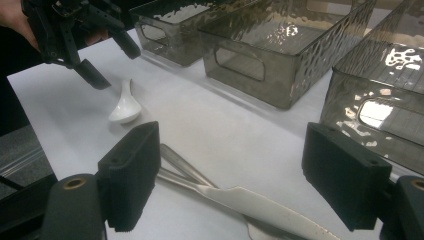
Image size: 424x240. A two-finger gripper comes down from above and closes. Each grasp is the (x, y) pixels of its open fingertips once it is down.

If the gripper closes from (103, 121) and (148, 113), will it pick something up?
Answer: Yes

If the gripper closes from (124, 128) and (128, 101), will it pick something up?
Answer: No

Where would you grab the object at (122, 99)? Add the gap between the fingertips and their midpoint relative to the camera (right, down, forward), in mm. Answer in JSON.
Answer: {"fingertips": [[107, 103], [153, 97]], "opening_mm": 70, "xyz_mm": [-121, -29, 324]}

